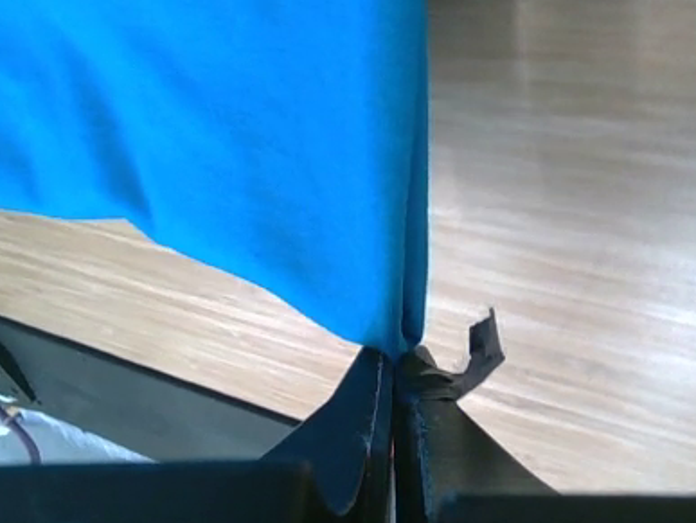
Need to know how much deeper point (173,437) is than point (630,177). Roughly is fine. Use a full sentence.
The depth offset of point (173,437) relative to point (630,177) is 261 mm.

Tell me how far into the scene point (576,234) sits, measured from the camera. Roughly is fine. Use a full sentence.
Judging by eye, point (576,234) is 159 mm from the camera.

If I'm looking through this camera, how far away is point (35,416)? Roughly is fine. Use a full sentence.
Measured from the camera, point (35,416) is 510 mm away.

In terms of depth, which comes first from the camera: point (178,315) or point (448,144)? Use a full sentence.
Between point (448,144) and point (178,315), the nearer to the camera turns out to be point (448,144).

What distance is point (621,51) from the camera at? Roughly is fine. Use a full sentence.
Point (621,51) appears at a camera distance of 124 mm.

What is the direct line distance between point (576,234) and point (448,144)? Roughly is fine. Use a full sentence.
The direct distance between point (576,234) and point (448,144) works out to 36 mm.

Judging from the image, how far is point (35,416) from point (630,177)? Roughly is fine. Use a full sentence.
Taking depth into account, point (35,416) and point (630,177) are 479 mm apart.

